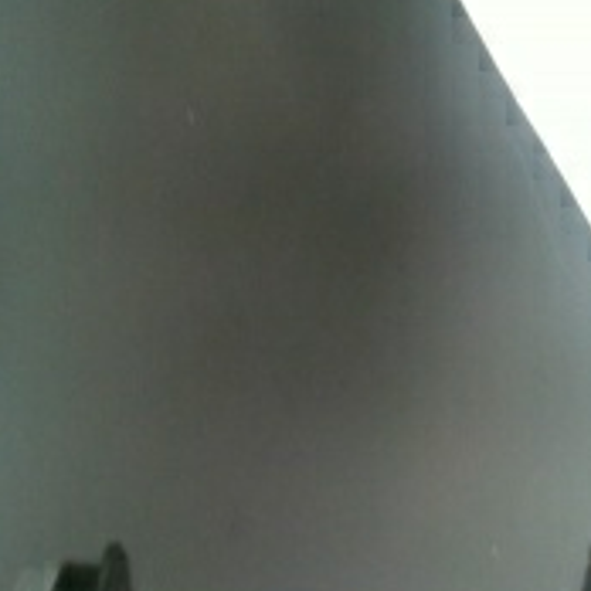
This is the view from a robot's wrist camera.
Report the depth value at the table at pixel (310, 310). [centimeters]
14.7
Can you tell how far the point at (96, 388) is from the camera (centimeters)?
15.1
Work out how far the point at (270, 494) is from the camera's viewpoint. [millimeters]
149
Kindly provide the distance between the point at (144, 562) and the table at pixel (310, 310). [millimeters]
62
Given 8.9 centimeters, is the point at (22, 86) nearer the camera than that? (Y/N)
N
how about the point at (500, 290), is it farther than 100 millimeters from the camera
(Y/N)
Y
